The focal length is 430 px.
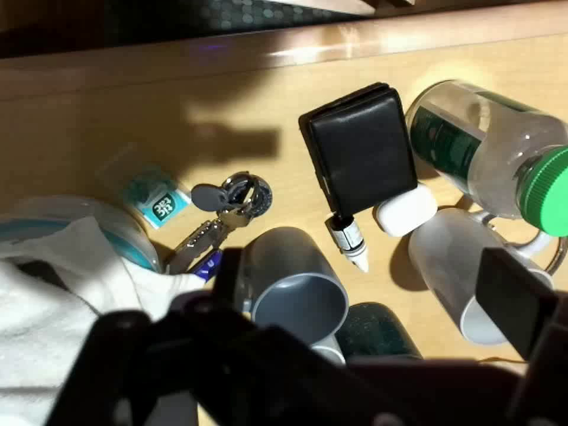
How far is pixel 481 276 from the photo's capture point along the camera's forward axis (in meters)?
0.158

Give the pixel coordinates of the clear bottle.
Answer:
(493, 151)

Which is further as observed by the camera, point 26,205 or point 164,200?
point 164,200

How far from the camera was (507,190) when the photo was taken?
1.004 ft

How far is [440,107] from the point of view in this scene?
37.8 cm

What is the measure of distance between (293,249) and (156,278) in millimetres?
128

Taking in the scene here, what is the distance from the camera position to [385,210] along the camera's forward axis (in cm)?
44.3

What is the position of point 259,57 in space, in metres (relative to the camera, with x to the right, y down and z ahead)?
(-0.021, -0.129, 0.361)

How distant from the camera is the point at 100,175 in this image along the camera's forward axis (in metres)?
0.380

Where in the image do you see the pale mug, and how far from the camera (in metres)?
[449, 261], 0.410 metres

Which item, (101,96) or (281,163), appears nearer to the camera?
(101,96)

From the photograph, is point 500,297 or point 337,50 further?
point 337,50

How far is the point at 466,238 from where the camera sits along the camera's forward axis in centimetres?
41.5

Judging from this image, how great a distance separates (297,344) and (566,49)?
452 mm

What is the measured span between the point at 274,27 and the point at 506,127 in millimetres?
199

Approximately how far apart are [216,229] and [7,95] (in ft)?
0.662

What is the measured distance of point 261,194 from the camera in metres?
0.410

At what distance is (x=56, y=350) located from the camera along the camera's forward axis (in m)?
0.316

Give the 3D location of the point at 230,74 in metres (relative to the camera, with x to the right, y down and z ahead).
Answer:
(-0.045, -0.116, 0.362)
